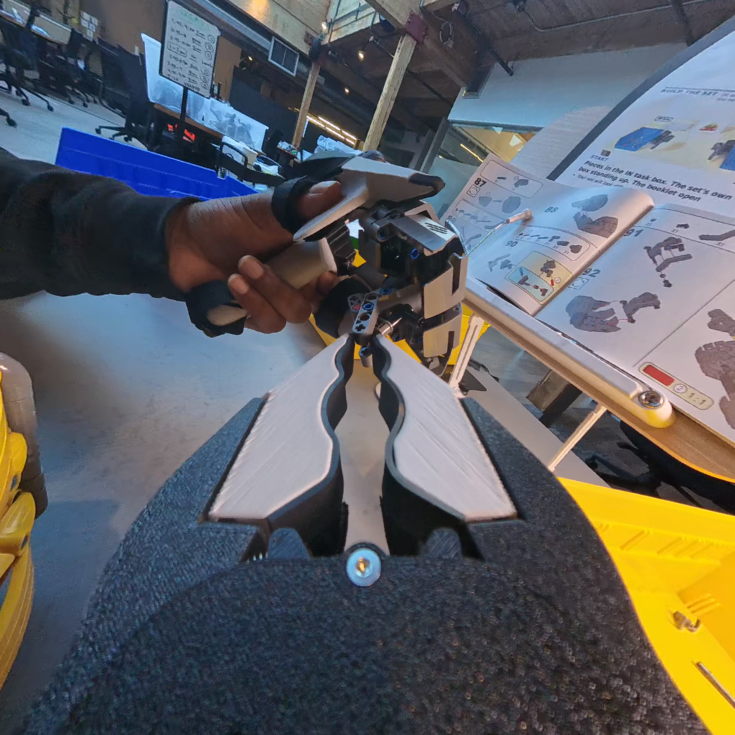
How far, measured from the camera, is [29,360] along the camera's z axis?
0.750 ft

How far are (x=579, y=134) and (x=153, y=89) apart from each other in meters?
2.901

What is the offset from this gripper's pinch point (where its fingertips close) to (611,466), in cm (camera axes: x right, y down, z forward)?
(147.5, 61.4, 171.5)

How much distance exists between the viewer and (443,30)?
4.430 metres

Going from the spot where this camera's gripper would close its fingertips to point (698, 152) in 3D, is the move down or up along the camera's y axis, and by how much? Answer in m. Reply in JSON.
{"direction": "up", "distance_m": 0.157}

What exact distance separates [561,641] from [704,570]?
0.396 metres

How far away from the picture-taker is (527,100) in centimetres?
419.4

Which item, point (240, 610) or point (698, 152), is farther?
point (698, 152)

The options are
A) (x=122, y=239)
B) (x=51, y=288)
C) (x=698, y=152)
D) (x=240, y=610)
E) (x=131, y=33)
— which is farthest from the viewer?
(x=131, y=33)

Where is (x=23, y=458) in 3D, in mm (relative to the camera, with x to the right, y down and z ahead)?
(-104, 27, 93)

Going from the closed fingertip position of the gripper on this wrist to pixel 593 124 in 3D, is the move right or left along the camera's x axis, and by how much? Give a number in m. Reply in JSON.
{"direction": "right", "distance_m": 0.227}

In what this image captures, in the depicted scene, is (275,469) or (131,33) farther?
(131,33)

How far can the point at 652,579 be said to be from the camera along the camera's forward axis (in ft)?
0.906

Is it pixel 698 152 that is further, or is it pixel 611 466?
pixel 611 466

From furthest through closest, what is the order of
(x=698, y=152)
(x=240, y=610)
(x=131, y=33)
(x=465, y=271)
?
(x=131, y=33) → (x=698, y=152) → (x=465, y=271) → (x=240, y=610)

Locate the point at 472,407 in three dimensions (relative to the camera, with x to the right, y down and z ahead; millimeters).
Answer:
(31, 12, 92)

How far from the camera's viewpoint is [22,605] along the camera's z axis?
10.1 cm

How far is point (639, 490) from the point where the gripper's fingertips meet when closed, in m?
2.153

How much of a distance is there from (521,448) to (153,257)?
0.777 feet

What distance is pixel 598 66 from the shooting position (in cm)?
352.3

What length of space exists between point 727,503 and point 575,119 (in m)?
1.887

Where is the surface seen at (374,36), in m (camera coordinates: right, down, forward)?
(0.115, -5.345, 4.986)

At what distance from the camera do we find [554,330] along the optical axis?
247 mm

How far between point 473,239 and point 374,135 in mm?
5555

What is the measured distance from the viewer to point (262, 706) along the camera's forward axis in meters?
0.038

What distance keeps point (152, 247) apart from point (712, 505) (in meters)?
2.573

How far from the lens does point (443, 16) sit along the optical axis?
14.266 ft
